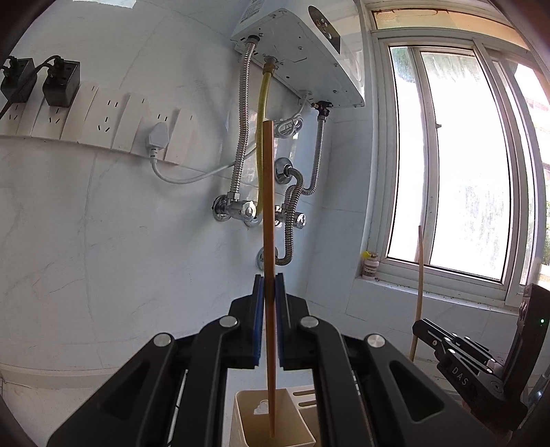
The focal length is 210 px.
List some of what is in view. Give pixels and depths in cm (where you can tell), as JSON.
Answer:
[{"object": "reddish-brown chopstick", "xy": [269, 220], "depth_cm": 12.7}, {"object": "cream utensil holder", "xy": [248, 420]}]

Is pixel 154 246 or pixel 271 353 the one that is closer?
pixel 271 353

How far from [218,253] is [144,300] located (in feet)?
0.538

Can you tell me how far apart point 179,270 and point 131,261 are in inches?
3.44

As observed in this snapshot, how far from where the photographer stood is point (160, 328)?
0.313m

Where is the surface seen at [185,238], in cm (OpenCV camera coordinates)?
(-14.5, 1.2, 33.3)

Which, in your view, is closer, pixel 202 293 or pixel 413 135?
pixel 202 293

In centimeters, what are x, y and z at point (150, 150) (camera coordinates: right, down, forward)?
(-17.2, -11.4, 24.7)

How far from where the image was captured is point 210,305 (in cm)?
39.3

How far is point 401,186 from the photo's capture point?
22.71 inches

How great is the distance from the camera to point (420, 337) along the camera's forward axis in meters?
0.160

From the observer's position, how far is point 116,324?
0.817 feet

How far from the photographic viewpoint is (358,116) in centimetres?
57.5

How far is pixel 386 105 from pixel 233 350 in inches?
32.13

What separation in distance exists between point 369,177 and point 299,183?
26.9 centimetres

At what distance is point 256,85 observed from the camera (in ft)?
1.200

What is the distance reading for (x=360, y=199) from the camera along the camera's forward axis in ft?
1.869

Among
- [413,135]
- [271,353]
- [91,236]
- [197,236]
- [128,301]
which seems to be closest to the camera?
[271,353]
